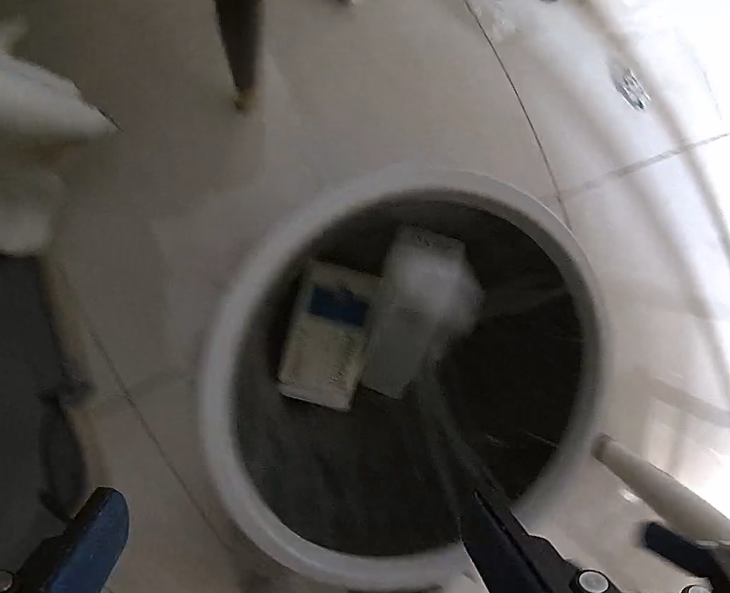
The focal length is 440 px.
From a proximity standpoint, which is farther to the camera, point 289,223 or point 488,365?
point 488,365

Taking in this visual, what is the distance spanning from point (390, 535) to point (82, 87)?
0.545 m

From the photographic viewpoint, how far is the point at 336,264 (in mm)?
384

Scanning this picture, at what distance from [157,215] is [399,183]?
31.3 cm

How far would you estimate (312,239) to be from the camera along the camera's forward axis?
213 millimetres

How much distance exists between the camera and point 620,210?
22.32 inches

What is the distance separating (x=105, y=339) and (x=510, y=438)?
419mm

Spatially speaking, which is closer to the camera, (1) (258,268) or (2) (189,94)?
(1) (258,268)

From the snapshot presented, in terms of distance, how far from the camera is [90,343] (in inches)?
16.29

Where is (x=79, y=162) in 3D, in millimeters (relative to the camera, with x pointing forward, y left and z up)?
(389, 303, 163)

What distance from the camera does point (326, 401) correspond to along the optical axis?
16.07 inches

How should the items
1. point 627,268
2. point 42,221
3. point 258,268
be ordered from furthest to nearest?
1. point 627,268
2. point 42,221
3. point 258,268

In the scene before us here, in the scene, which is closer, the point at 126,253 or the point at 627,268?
the point at 126,253

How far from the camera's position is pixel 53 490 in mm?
323

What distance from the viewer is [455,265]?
0.914 ft

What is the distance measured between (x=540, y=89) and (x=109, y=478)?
75.8 centimetres

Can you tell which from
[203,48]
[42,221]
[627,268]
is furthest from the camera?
[627,268]

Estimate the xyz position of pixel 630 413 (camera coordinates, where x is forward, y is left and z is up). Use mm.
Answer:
(624, -463, -173)

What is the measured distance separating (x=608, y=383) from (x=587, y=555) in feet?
2.184

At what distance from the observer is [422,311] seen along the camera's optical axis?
30.6 centimetres

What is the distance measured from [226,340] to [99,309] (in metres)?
0.311

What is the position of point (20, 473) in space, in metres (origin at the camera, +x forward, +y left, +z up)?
(0.279, 0.311, -0.153)

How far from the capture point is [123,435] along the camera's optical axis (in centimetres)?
43.3
